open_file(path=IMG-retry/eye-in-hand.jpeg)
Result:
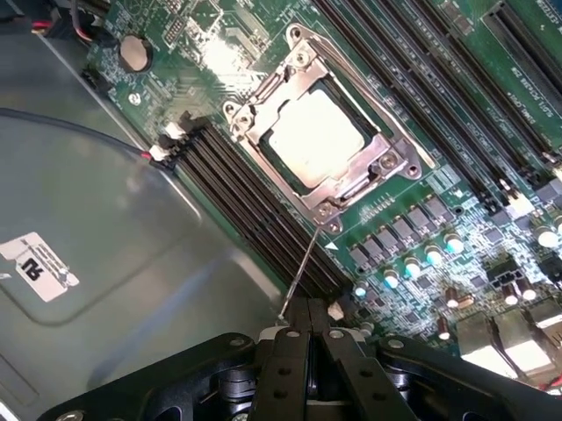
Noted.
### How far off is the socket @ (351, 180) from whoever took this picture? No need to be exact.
19 cm

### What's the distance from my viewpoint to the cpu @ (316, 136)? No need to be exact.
19 cm

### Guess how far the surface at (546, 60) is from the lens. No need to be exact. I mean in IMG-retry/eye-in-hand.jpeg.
14 cm

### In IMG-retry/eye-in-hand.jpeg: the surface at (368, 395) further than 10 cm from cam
No

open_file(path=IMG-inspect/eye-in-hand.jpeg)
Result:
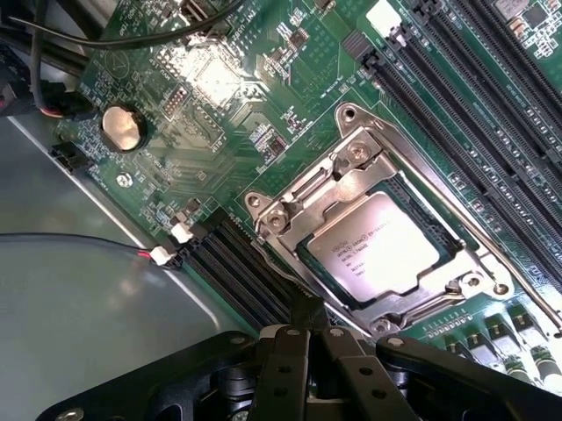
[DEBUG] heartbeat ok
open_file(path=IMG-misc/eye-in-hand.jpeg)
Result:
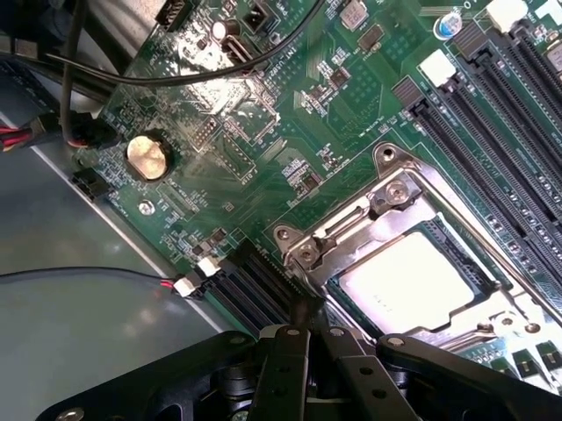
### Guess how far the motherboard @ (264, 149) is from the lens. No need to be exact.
14 cm

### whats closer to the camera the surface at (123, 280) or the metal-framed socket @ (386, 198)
The metal-framed socket @ (386, 198)

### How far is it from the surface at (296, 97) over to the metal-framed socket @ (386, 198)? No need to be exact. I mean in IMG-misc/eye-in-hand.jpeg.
5 cm

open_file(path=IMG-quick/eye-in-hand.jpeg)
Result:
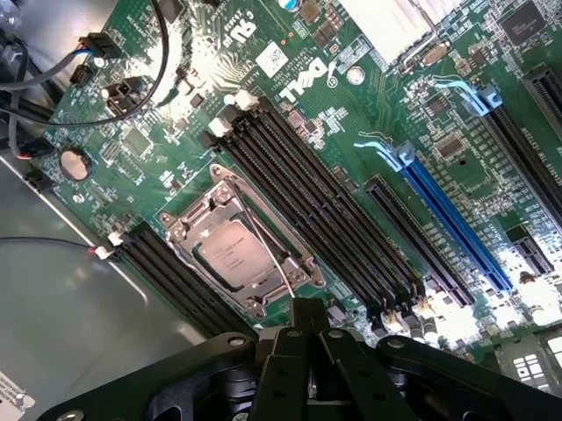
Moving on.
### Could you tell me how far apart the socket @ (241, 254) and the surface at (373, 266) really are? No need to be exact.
8 cm

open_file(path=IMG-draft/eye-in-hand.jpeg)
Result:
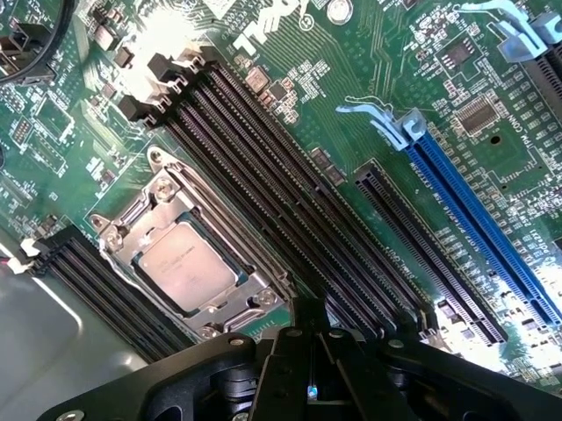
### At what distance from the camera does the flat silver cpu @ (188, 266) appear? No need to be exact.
17 cm

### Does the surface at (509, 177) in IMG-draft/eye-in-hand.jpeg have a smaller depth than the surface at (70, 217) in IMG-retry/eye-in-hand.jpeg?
Yes

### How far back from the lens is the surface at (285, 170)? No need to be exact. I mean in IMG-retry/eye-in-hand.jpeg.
21 cm

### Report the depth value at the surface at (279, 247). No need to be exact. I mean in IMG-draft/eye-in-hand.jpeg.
15 cm

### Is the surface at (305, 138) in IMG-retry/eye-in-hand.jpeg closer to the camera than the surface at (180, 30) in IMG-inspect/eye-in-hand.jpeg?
No

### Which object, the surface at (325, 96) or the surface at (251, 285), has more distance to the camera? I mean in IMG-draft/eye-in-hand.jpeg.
The surface at (251, 285)

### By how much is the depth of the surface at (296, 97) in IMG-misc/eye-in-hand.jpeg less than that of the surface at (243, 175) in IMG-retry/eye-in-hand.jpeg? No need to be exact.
9 cm

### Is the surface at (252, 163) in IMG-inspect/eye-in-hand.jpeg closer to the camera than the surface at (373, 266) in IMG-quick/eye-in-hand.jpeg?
Yes

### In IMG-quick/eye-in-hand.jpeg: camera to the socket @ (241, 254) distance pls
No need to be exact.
22 cm

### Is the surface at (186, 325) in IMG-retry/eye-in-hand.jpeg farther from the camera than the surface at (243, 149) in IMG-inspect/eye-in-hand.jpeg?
Yes

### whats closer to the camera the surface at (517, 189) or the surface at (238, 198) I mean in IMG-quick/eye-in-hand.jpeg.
The surface at (517, 189)

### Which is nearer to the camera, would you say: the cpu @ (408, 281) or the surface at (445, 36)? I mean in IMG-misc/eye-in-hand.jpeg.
The surface at (445, 36)

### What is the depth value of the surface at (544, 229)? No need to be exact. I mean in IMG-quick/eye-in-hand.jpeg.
17 cm

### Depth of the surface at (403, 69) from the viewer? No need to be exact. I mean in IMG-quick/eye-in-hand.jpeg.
16 cm

